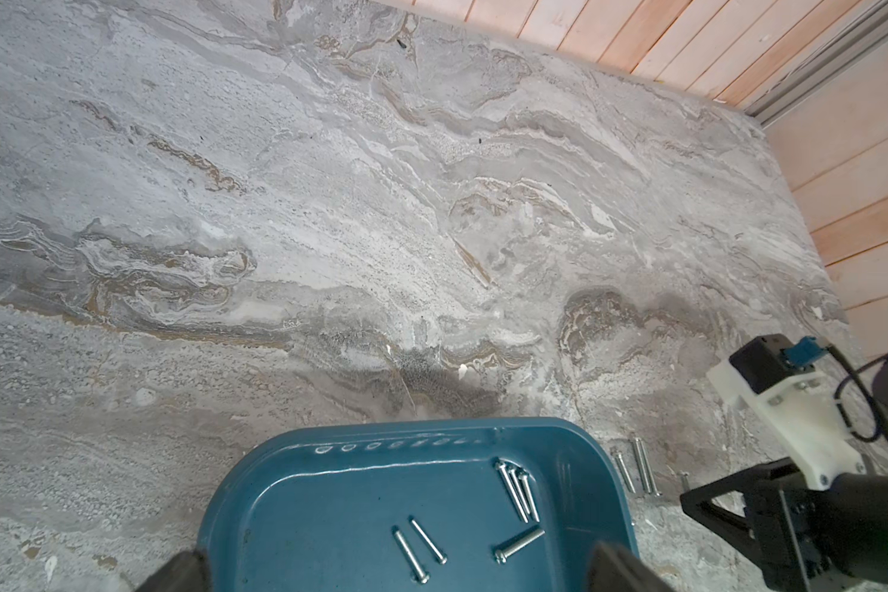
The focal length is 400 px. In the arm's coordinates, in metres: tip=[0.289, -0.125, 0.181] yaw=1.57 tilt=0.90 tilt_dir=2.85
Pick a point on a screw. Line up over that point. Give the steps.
Screw: pixel (418, 570)
Spot straight below the gripper: (305, 526)
Offset right in the image ≈ 0.073 m
Offset up in the image ≈ -0.025 m
Image right, in the arm's axes = (cos(yaw), sin(yaw)) = (cos(1.57), sin(1.57)) = (0.001, 1.000)
Image up, in the arm's axes = (-sin(yaw), cos(yaw)) = (-1.000, 0.001)
Move = offset right * image right + offset up * image up = 0.073 * (0.001, 1.000) + (-0.025) * (-1.000, 0.001) = (0.025, 0.073) m
Target = tip + move = (0.289, -0.125) + (0.025, 0.073) = (0.314, -0.052) m
Length of the move = sqrt(0.025^2 + 0.073^2) = 0.077 m
Lined up to begin with (within 0.02 m)? 0.077 >= 0.02, so no
